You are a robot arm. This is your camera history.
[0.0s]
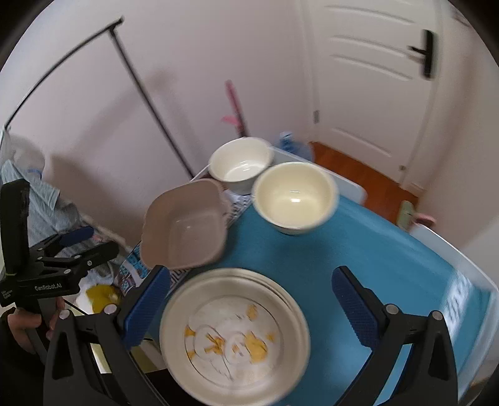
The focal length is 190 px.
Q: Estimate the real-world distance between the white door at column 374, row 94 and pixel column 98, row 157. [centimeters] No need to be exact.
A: 143
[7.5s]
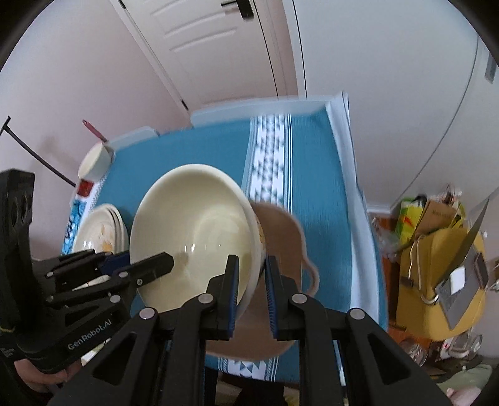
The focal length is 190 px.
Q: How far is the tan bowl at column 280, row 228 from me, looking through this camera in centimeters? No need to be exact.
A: 16
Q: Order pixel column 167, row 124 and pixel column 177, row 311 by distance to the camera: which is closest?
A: pixel column 177, row 311
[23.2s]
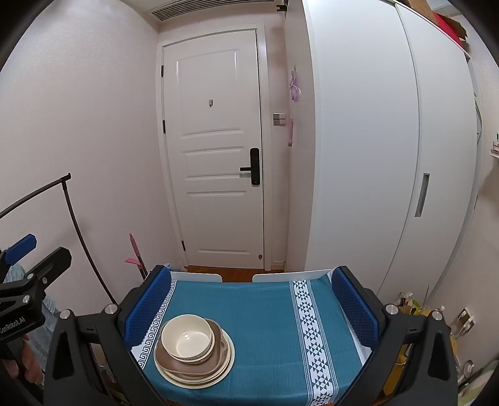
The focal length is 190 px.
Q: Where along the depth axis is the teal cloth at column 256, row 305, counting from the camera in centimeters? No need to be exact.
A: 53
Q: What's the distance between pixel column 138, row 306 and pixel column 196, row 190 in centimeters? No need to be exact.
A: 154
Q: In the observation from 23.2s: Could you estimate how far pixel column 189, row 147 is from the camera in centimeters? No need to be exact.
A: 140
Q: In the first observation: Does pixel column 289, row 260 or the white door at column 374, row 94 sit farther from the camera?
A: white door at column 374, row 94
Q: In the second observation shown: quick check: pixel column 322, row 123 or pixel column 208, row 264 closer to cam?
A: pixel column 208, row 264
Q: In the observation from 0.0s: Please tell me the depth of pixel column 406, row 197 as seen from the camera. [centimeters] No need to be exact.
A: 102
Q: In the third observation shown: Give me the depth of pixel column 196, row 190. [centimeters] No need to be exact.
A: 155
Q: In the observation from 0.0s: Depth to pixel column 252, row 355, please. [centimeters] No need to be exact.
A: 20
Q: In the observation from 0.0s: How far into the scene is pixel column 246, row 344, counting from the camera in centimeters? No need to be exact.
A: 21
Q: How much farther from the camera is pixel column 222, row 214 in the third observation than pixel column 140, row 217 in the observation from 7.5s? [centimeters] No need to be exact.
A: 149
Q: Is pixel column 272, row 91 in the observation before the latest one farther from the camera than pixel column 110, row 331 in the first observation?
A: yes
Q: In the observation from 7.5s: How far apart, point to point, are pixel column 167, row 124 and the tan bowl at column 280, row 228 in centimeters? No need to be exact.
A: 155
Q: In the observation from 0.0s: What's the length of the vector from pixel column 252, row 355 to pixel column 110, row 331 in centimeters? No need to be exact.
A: 21
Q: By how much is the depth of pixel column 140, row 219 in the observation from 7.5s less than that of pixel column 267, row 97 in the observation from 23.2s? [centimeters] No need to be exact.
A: 106
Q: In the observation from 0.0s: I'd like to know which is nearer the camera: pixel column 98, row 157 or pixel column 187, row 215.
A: pixel column 187, row 215
